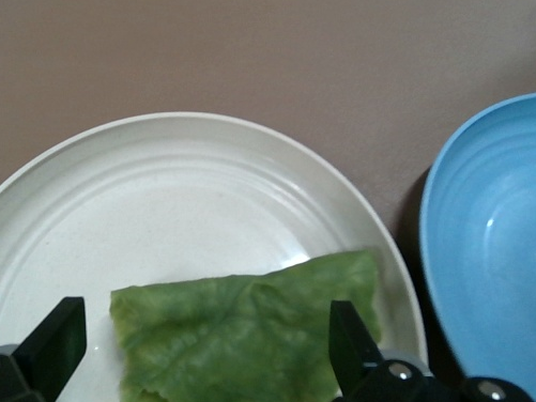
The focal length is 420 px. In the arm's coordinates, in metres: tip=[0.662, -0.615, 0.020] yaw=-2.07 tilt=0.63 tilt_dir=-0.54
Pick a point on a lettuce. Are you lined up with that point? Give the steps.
Lettuce: pixel (234, 345)
Spot straight below the gripper: (208, 320)
Error right in the image ≈ 0.010 m
Error up in the image ≈ -0.009 m
Image right, in the arm's axes = (cos(yaw), sin(yaw)) = (cos(-2.07), sin(-2.07)) = (-0.479, -0.878)
Image up, in the arm's axes = (-sin(yaw), cos(yaw)) = (0.878, -0.479)
Move = error right × image right + error up × image up = 0.010 × (-0.479, -0.878) + (-0.009) × (0.878, -0.479) = (-0.013, -0.004) m
Goal = tip + move = (0.662, -0.615) + (-0.013, -0.004) = (0.649, -0.619) m
Distance to move = √((-0.013)² + (-0.004)²) = 0.014 m
Lined up (within 0.02 m)? 0.014 < 0.02, so yes
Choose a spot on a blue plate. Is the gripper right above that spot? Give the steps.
Blue plate: pixel (495, 226)
Spot straight below the gripper: (208, 320)
Error right in the image ≈ 0.141 m
Error up in the image ≈ 0.046 m
Image right, in the arm's axes = (cos(yaw), sin(yaw)) = (cos(-2.07), sin(-2.07)) = (-0.479, -0.878)
Image up, in the arm's axes = (-sin(yaw), cos(yaw)) = (0.878, -0.479)
Move = error right × image right + error up × image up = 0.141 × (-0.479, -0.878) + 0.046 × (0.878, -0.479) = (-0.027, -0.146) m
Goal = tip + move = (0.662, -0.615) + (-0.027, -0.146) = (0.635, -0.761) m
Distance to move = √((-0.027)² + (-0.146)²) = 0.148 m
Lined up (within 0.02 m)? 0.148 ≥ 0.02, so no
